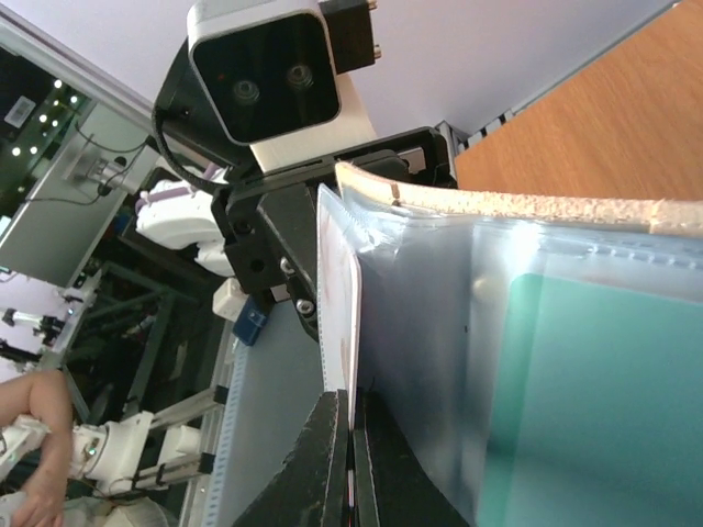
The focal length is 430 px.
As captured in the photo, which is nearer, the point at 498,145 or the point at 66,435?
the point at 498,145

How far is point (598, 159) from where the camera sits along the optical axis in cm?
42.5

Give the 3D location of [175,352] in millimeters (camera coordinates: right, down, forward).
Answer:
(-1429, 765, 3551)

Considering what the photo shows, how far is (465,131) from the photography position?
660 mm

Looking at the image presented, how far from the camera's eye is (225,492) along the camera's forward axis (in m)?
0.635

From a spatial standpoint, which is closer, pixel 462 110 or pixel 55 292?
pixel 462 110

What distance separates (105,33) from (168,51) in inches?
3.11

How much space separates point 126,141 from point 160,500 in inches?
27.74

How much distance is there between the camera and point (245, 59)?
132 millimetres

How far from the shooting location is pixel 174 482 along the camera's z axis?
0.745m

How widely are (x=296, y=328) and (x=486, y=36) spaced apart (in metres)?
0.496

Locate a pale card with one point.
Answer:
(338, 318)

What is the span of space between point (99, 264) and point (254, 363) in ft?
9.755

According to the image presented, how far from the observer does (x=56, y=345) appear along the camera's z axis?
3.143m

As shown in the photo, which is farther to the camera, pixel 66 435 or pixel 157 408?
pixel 157 408

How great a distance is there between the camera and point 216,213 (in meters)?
0.182

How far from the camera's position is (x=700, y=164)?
35.0cm

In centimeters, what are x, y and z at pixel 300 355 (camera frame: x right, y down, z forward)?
(-7.2, 14.3, 65.2)
